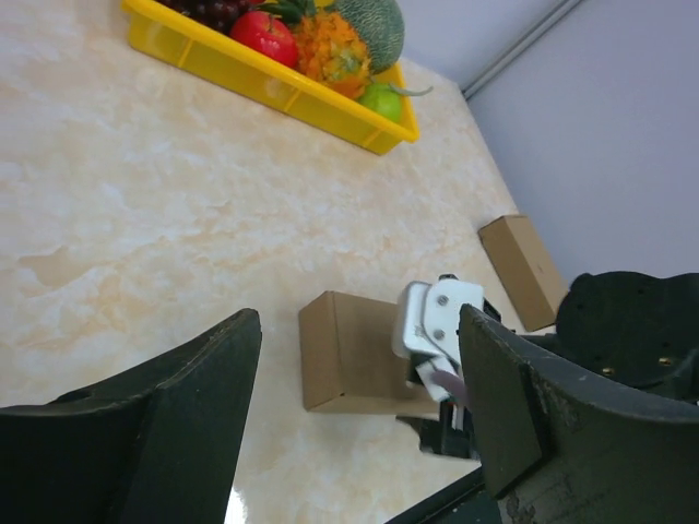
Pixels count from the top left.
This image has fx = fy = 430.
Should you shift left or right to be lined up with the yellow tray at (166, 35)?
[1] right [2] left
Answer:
2
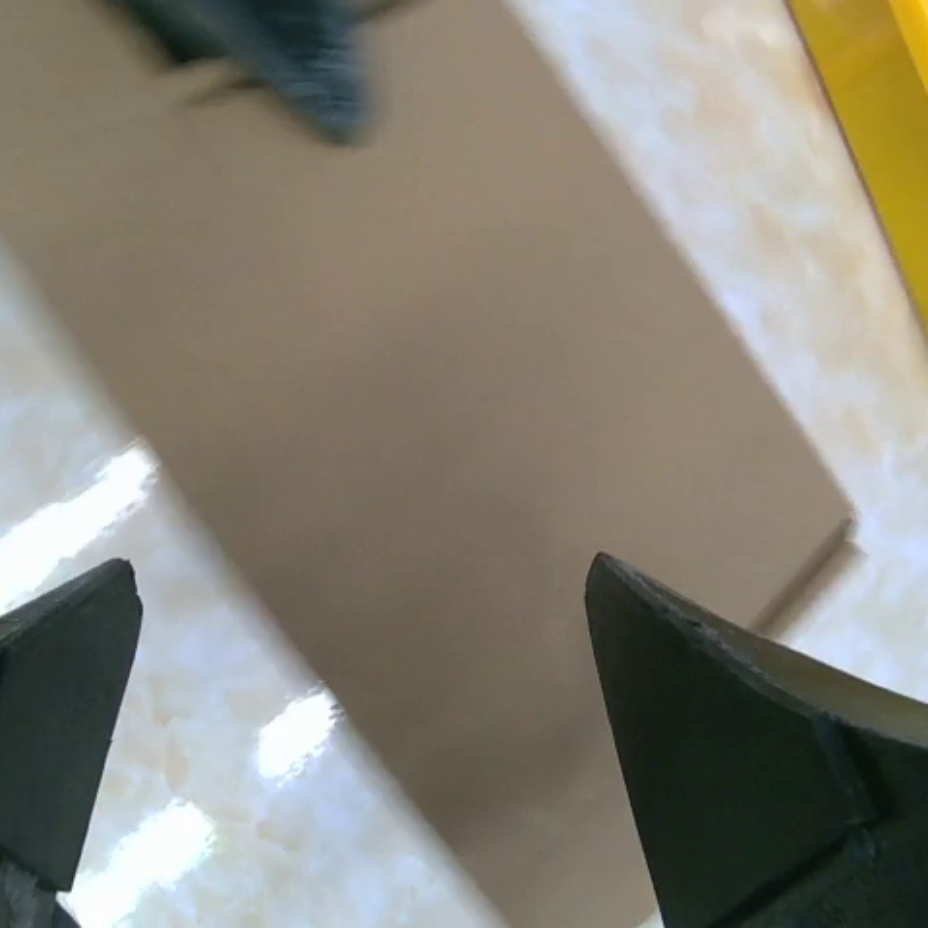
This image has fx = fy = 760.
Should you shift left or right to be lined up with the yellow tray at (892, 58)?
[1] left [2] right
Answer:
2
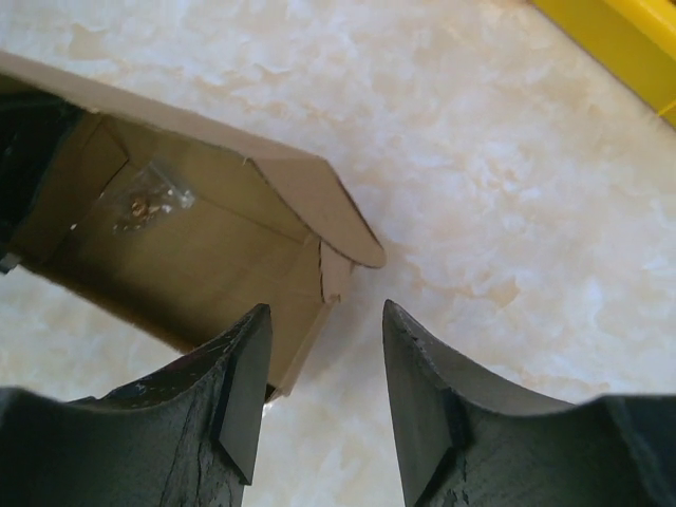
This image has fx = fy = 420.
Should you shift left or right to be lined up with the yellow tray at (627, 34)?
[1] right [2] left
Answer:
1
